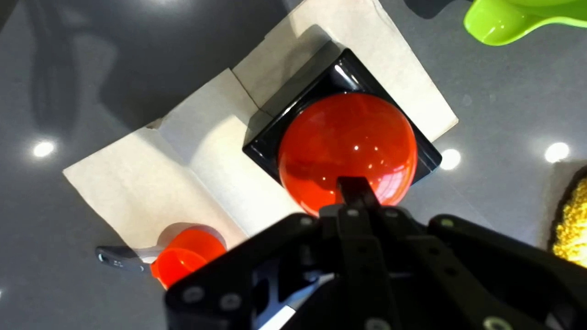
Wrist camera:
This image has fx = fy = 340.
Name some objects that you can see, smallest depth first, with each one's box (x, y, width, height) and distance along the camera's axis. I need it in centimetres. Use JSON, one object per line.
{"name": "red bowl", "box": [277, 93, 140, 123], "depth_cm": 18.3}
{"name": "orange measuring cup", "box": [150, 228, 76, 62], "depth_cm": 30.4}

